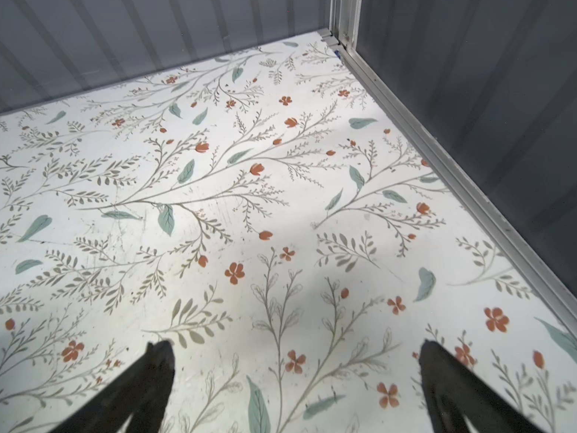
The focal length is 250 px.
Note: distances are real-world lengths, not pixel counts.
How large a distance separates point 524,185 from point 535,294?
104 mm

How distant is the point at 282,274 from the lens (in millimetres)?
206

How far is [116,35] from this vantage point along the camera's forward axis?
36.1 centimetres

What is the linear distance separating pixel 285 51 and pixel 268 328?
14.18 inches

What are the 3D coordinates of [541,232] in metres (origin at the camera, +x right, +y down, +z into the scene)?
(0.238, 0.014, 0.225)

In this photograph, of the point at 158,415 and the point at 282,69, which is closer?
the point at 158,415

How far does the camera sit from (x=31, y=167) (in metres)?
0.297

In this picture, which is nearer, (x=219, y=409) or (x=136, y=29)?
(x=219, y=409)

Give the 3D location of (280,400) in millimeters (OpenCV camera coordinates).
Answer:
(-5, 112, 165)

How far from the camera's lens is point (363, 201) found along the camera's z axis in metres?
0.232

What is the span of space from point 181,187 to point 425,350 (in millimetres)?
245

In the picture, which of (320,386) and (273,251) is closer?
(320,386)

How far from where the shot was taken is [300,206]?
0.777 feet

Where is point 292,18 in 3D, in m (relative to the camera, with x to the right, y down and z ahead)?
(0.008, -0.309, 0.412)

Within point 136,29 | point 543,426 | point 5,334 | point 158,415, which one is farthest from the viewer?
point 136,29

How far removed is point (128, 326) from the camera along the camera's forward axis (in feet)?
0.653

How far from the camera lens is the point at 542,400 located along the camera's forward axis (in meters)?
0.150

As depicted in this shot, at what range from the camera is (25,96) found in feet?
1.258

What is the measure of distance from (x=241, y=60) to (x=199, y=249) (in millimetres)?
282

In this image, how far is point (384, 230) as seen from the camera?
21.6 centimetres

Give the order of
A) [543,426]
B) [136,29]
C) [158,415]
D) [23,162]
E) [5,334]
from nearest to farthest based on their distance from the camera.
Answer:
[158,415] < [543,426] < [5,334] < [23,162] < [136,29]

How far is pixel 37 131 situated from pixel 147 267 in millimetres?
265

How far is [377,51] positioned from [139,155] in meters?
0.365
